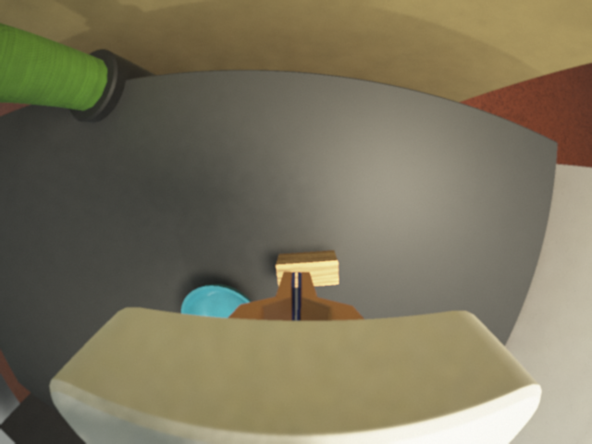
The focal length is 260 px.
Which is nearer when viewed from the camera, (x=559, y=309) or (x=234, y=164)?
(x=234, y=164)

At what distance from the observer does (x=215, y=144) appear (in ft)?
0.780

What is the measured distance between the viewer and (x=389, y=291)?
0.266 meters

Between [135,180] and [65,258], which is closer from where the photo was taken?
[135,180]

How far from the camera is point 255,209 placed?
25.1 centimetres

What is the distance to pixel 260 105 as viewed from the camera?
0.229m

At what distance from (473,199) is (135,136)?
375mm

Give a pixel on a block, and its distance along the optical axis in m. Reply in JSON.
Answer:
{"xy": [311, 263], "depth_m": 0.230}

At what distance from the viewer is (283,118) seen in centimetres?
23.1

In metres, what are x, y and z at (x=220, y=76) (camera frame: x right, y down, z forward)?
(-0.074, -0.143, 0.223)

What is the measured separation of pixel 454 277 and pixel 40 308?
2.206 feet

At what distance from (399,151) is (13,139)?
1.895 ft

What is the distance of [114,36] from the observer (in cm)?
27.5

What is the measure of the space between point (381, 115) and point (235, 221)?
0.579ft

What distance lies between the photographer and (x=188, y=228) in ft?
0.843

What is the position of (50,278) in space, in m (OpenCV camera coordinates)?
(-0.399, 0.092, 0.285)

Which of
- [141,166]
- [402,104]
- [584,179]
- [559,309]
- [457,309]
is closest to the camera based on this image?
[402,104]

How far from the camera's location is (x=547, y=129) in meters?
0.822
